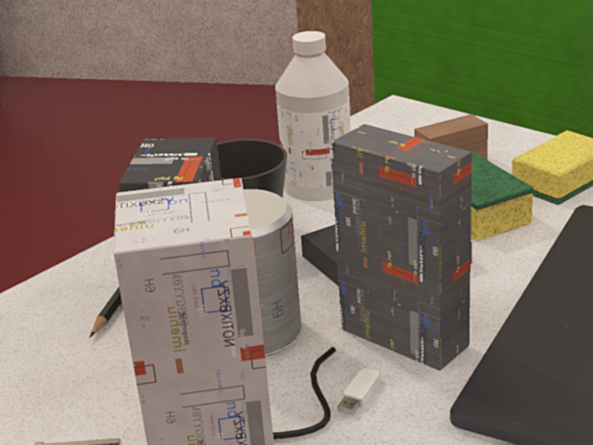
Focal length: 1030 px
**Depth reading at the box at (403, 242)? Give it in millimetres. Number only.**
720

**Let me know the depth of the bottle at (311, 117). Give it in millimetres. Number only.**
960

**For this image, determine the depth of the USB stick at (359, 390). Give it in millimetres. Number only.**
722

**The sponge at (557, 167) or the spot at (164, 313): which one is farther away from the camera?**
sponge at (557, 167)

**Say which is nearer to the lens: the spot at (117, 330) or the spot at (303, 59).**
spot at (117, 330)

